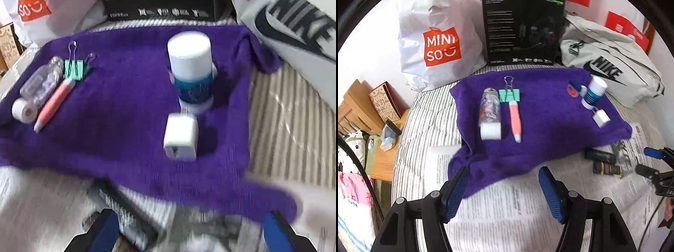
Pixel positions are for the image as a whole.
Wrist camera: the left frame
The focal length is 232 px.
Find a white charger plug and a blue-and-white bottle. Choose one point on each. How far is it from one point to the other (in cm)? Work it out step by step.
White charger plug: at (181, 138), depth ≈ 18.7 cm
Blue-and-white bottle: at (191, 66), depth ≈ 17.7 cm
Offset across the image ≈ 5.8 cm
Depth offset = 18.7 − 17.7 = 1.0 cm
Straight-line distance = √(offset across the image² + depth offset²) = √(5.8² + 1.0²) = 5.9 cm
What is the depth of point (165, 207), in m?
0.190
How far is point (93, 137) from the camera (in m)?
0.233
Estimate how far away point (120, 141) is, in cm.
22.6
